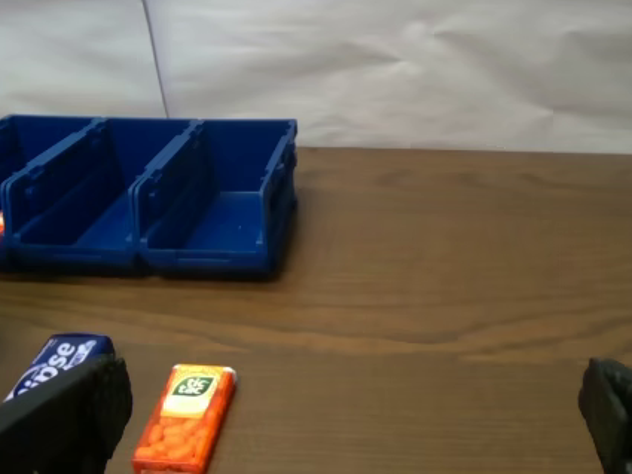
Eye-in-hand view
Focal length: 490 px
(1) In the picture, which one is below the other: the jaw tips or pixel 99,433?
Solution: pixel 99,433
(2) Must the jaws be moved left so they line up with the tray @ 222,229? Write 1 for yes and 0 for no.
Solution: 1
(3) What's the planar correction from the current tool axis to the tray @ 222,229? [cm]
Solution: left 13.3 cm, down 15.4 cm
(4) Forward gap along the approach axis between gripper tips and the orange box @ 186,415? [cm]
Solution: roughly 10.4 cm
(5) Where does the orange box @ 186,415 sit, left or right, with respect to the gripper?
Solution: left
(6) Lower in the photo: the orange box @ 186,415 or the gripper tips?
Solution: the orange box @ 186,415
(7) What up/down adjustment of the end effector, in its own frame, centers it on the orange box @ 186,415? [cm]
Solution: down 14.9 cm
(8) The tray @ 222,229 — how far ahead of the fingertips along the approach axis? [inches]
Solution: roughly 12.2 in
